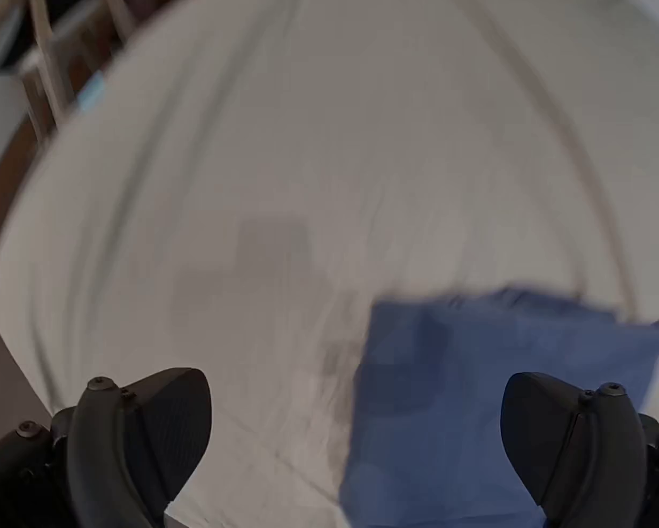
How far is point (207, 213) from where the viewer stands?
25.2cm

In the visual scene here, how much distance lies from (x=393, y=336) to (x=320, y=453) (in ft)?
0.351

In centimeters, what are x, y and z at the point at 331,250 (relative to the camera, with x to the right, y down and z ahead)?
(0.2, -1.0, 24.1)

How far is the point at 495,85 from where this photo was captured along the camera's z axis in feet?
0.925

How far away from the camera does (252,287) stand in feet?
0.774

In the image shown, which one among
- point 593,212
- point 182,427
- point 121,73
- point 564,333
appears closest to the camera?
point 182,427

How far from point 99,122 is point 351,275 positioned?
369mm

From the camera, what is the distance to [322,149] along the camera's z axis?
264 mm

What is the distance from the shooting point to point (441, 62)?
290 millimetres

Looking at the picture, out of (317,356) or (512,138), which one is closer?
(317,356)

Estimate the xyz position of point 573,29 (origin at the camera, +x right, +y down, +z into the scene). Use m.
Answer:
(0.469, -0.445, 0.332)

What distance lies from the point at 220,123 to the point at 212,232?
0.388ft

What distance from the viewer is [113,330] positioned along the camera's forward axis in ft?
0.761

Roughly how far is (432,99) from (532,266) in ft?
0.652

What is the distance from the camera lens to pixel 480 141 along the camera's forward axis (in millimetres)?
263

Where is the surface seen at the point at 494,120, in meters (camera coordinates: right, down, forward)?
(0.176, -0.152, 0.269)

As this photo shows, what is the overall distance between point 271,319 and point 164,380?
0.498ft

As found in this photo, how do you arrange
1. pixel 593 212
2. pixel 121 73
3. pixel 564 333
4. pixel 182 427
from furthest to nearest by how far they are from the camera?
pixel 121 73 → pixel 593 212 → pixel 564 333 → pixel 182 427

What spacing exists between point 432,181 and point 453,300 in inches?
4.20

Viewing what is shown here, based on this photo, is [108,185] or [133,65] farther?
[133,65]

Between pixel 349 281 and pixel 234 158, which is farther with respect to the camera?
pixel 234 158

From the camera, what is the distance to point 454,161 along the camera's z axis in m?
0.258

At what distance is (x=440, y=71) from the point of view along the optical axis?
28.6 cm
